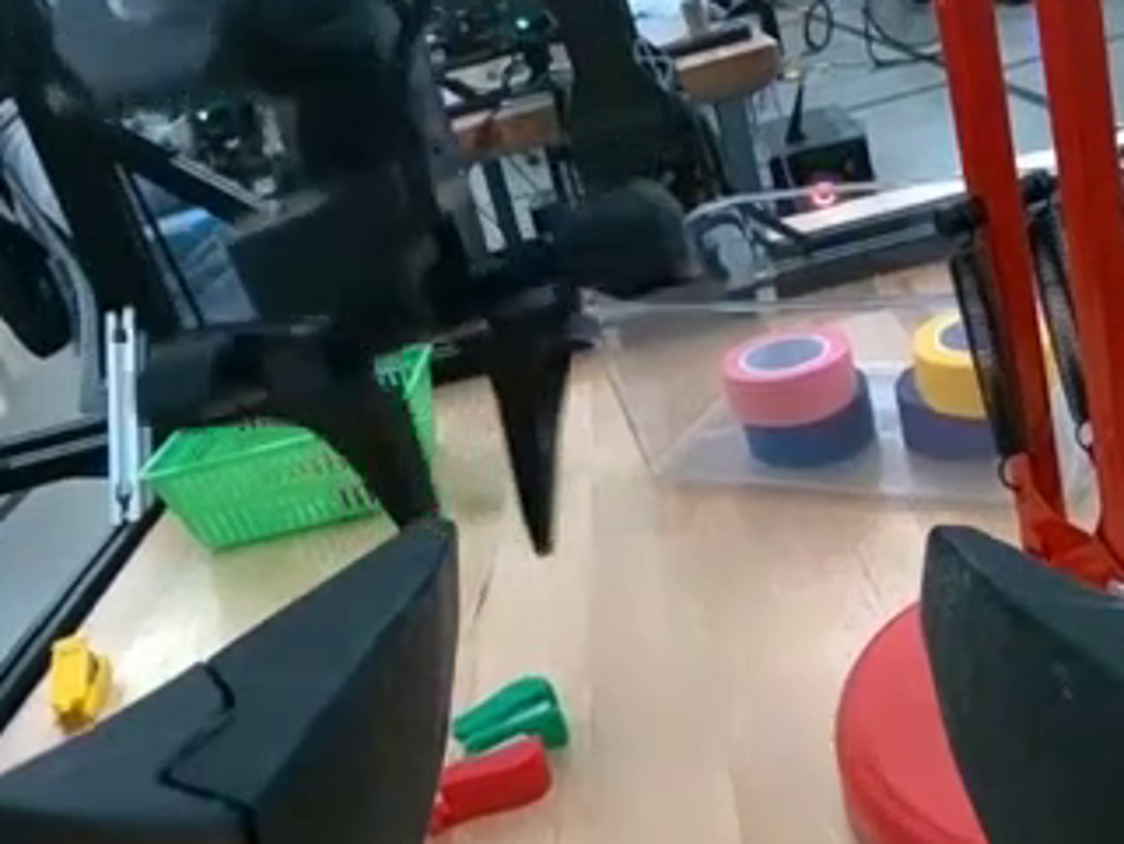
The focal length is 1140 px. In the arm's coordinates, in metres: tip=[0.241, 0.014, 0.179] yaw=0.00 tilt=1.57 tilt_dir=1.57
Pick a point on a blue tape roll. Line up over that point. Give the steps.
Blue tape roll: pixel (821, 443)
Spot straight below the gripper: below the picture
Offset right in the picture ~ 0.044 m
Offset up in the picture ~ 0.360 m
Picture right, in the arm's axes = (cos(yaw), sin(yaw)) = (cos(0.00), sin(0.00)) = (1.000, 0.000)
Picture up, in the arm's axes = (-sin(yaw), cos(yaw)) = (0.000, 1.000)
Move = offset right * picture right + offset up * picture up = 0.044 * (1.000, 0.000) + 0.360 * (0.000, 1.000) = (0.044, 0.360) m
Target = tip + move = (0.241, 0.014) + (0.044, 0.360) = (0.285, 0.374) m
Distance to move = sqrt(0.044**2 + 0.360**2) = 0.363 m
Lined up before moving (within 0.02 m)? 0.363 >= 0.02, so no
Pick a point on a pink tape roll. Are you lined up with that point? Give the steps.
Pink tape roll: pixel (789, 369)
Spot straight below the gripper: below the picture
Offset right in the picture ~ 0.037 m
Offset up in the picture ~ 0.353 m
Picture right, in the arm's axes = (cos(yaw), sin(yaw)) = (cos(0.00), sin(0.00)) = (1.000, 0.000)
Picture up, in the arm's axes = (-sin(yaw), cos(yaw)) = (0.000, 1.000)
Move = offset right * picture right + offset up * picture up = 0.037 * (1.000, 0.000) + 0.353 * (0.000, 1.000) = (0.037, 0.353) m
Target = tip + move = (0.241, 0.014) + (0.037, 0.353) = (0.278, 0.367) m
Distance to move = sqrt(0.037**2 + 0.353**2) = 0.355 m
Lined up (within 0.02 m)? 0.355 >= 0.02, so no
